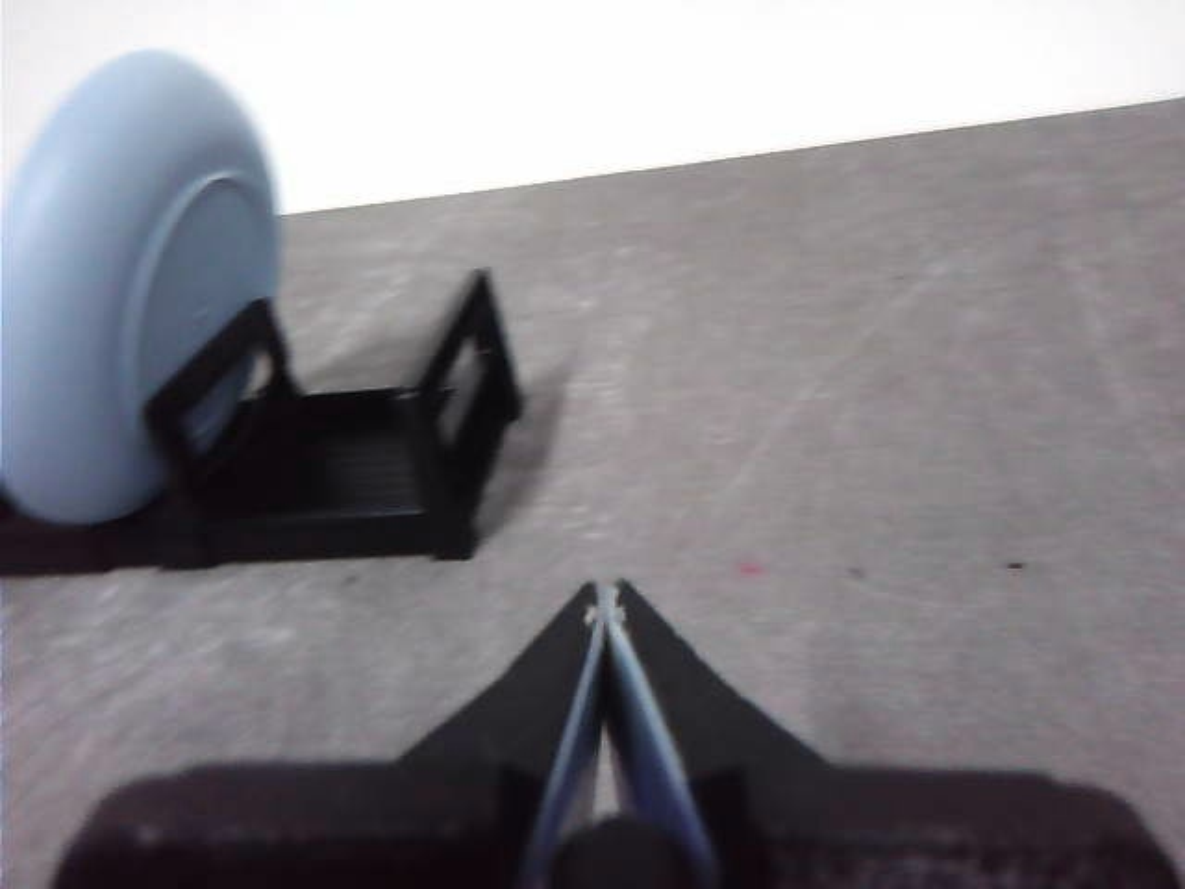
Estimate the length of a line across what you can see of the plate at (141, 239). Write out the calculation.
Actual span ≈ 17.3 cm
Edges: (138, 52), (138, 506)
Span in pixels = 506 - 52 = 454 px
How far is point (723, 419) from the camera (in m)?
0.391
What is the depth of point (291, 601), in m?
0.331
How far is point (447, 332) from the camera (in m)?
0.334
